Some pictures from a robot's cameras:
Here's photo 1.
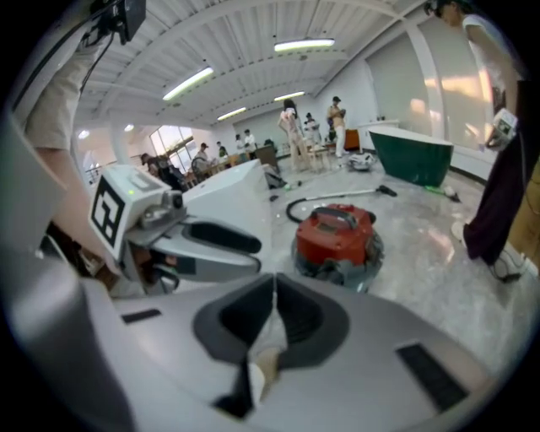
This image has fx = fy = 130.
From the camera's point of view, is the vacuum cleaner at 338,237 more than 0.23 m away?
Yes.
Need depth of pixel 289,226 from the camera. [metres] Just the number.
1.15
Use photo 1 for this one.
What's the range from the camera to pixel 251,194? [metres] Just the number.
0.83
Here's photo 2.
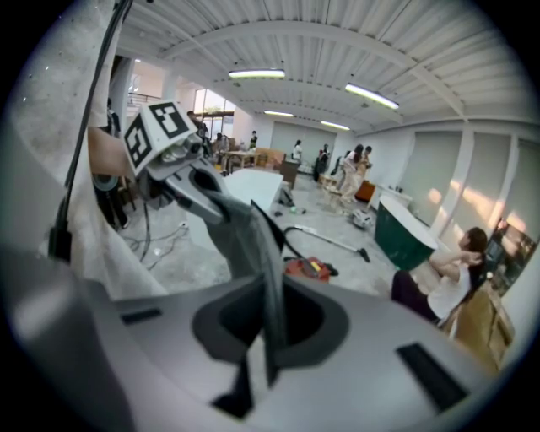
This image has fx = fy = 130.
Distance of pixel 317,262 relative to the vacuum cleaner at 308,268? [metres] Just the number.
0.11
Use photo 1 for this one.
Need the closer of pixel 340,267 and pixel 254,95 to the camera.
pixel 340,267
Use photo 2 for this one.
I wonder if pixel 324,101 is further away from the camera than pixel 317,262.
Yes.
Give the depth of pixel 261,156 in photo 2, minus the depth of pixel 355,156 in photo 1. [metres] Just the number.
4.73
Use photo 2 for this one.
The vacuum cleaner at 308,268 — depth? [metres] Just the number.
0.65
